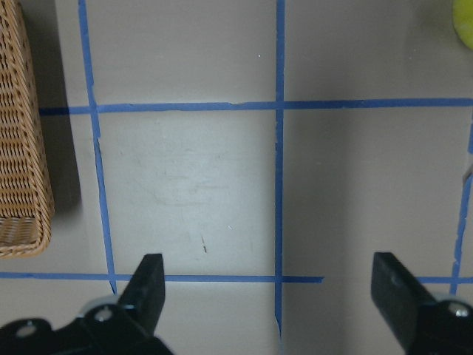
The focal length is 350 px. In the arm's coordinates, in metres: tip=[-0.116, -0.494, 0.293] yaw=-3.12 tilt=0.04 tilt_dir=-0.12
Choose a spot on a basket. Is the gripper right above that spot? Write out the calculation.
Basket: at (26, 205)
Where the gripper would land: (265, 160)
Gap right in the picture: about -0.319 m
Gap up in the picture: about -0.054 m
Picture right, in the arm's axes = (cos(yaw), sin(yaw)) = (cos(-3.12), sin(-3.12)) = (-1.000, -0.022)
Picture up, in the arm's axes = (-sin(yaw), cos(yaw)) = (0.022, -1.000)
Move = gap right * picture right + gap up * picture up = -0.319 * (-1.000, -0.022) + (-0.054) * (0.022, -1.000) = (0.318, 0.061) m
Goal = tip + move = (-0.116, -0.494) + (0.318, 0.061) = (0.202, -0.433) m
Distance to move = sqrt(0.318^2 + 0.061^2) = 0.324 m
Lined up (within 0.02 m)? 0.324 >= 0.02, so no
